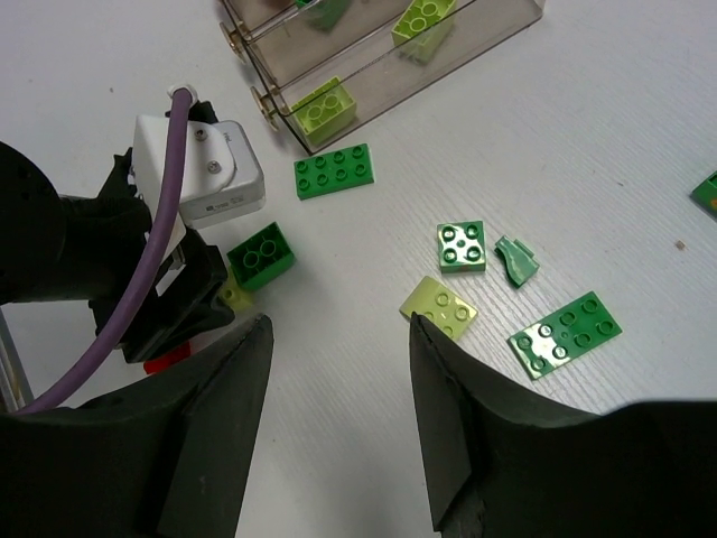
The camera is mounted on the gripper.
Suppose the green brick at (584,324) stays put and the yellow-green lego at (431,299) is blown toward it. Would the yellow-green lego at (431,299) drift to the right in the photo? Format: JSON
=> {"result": "yes"}
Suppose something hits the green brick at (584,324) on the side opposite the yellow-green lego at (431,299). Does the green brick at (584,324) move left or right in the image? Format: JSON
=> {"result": "left"}
